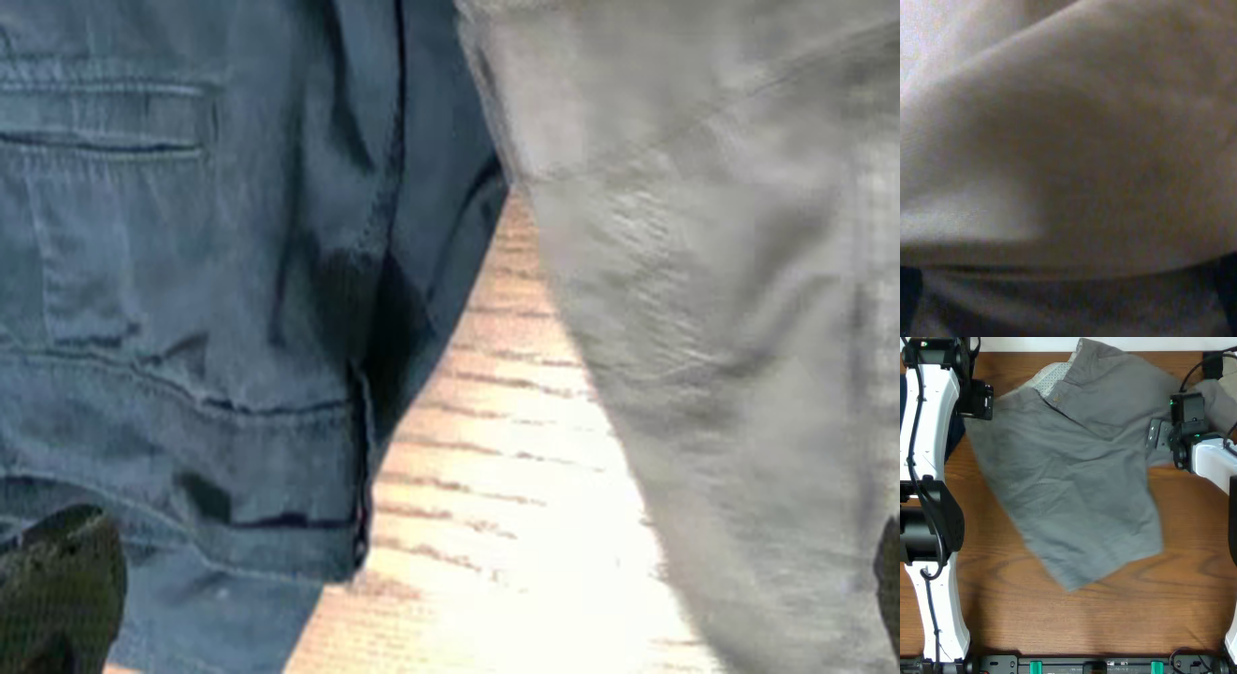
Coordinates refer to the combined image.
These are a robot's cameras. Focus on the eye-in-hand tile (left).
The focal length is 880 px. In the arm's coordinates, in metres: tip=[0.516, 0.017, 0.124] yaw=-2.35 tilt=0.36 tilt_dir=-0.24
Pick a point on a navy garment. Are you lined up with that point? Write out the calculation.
Navy garment: pixel (38, 103)
Spot straight below the gripper: (596, 303)
Offset right in the image: about -0.131 m
Offset up in the image: about 0.048 m
Image right, in the arm's axes = (cos(yaw), sin(yaw)) = (cos(-2.35), sin(-2.35)) = (-0.703, -0.711)
Image up, in the arm's axes = (-sin(yaw), cos(yaw)) = (0.711, -0.703)
Move = offset right * image right + offset up * image up = -0.131 * (-0.703, -0.711) + 0.048 * (0.711, -0.703) = (0.126, 0.059) m
Goal = tip + move = (0.516, 0.017) + (0.126, 0.059) = (0.642, 0.076) m
Distance to move = sqrt(0.126^2 + 0.059^2) = 0.139 m
Lined up (within 0.02 m)? 0.139 >= 0.02, so no
